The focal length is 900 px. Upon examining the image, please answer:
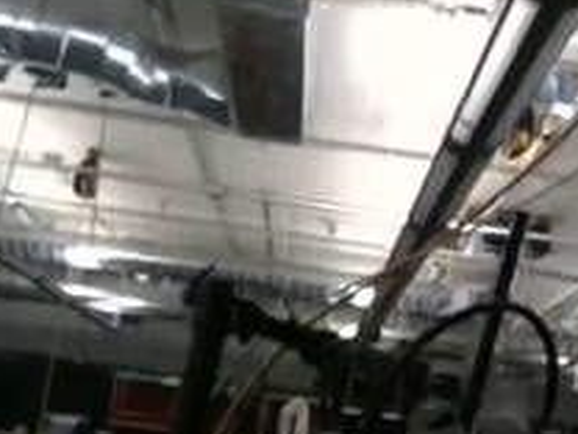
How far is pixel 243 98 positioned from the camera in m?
3.889

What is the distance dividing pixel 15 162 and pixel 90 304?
86.8cm

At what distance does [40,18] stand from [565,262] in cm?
285.3

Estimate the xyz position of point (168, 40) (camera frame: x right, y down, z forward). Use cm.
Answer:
(-49.6, -73.9, 398.4)

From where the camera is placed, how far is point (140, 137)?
478.6 cm

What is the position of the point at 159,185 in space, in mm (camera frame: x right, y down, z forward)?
(-707, -167, 5220)

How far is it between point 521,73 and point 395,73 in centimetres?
99.1

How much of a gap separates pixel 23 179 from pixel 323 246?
1.717m

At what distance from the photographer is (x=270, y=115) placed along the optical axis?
3963mm

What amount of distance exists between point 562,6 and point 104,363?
340.0 centimetres

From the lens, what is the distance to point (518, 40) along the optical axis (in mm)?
2734

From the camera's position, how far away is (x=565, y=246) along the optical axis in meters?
4.748

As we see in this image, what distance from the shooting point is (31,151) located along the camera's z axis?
5.068 m

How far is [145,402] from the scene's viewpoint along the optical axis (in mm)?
4940

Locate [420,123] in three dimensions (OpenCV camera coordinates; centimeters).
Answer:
(61.3, -41.9, 412.1)

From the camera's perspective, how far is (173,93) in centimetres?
396.7

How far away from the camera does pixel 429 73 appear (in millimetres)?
3790
